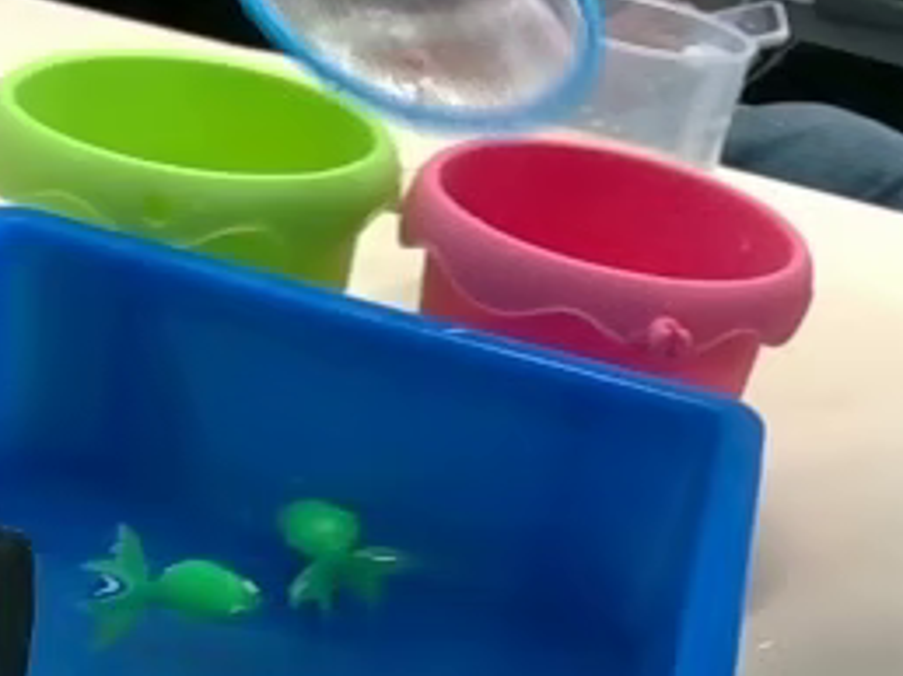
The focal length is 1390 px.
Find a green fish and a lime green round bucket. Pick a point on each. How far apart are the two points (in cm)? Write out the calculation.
Green fish: at (316, 530), depth ≈ 35.3 cm
Lime green round bucket: at (145, 173), depth ≈ 37.2 cm
Gap across the image ≈ 10.7 cm
Depth gap = 37.2 − 35.3 = 1.9 cm
Total distance = √(gap across the image² + depth gap²) = √(10.7² + 1.9²) = 10.9 cm
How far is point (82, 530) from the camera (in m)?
0.35
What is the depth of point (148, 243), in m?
0.36
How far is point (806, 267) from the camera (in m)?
0.39
